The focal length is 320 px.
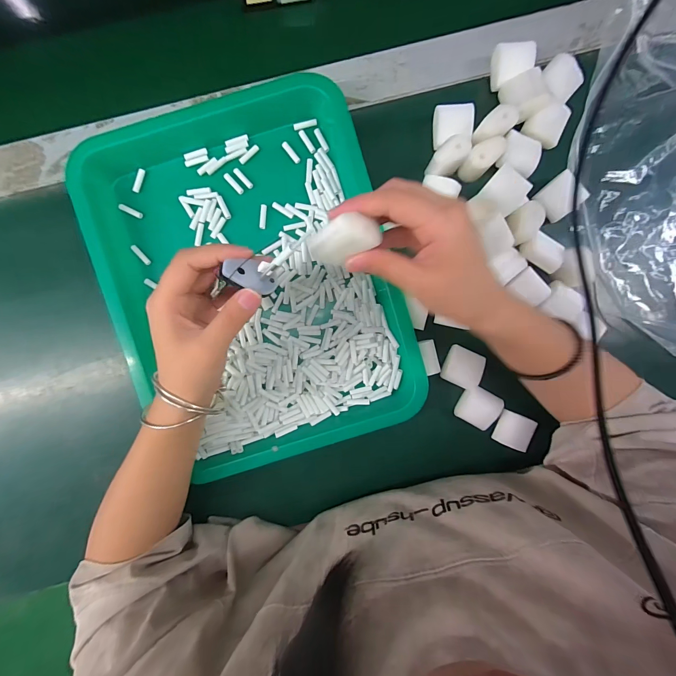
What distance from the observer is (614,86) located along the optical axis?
310 millimetres

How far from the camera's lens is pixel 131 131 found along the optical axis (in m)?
0.299

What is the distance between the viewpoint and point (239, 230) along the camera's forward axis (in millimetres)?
318

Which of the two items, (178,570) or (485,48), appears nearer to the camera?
(178,570)

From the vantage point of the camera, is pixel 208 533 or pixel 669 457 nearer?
pixel 669 457

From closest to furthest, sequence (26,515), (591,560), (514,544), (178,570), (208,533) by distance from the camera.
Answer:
(591,560) → (514,544) → (178,570) → (208,533) → (26,515)

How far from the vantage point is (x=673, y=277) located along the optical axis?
0.323 meters

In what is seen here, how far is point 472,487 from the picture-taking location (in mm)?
287

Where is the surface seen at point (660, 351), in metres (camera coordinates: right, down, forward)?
(0.344, 0.014, 0.340)

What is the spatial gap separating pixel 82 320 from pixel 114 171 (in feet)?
0.585

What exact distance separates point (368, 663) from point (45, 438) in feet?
1.194

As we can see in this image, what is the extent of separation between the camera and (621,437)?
0.788 ft

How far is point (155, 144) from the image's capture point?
0.309m

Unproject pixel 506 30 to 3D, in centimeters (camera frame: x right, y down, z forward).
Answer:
(17.1, -31.3, 32.4)

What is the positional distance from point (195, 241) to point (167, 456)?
0.200m

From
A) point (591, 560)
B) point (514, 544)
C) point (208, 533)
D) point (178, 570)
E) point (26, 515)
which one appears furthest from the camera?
point (26, 515)

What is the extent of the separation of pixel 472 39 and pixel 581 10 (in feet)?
0.325

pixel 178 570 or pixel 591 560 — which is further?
pixel 178 570

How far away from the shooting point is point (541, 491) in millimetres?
272

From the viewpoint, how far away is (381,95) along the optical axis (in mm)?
317

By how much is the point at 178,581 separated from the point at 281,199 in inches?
13.76

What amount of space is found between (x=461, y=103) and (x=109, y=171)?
0.338 metres

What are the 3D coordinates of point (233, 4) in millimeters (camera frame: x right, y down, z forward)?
(-105, -335, 320)
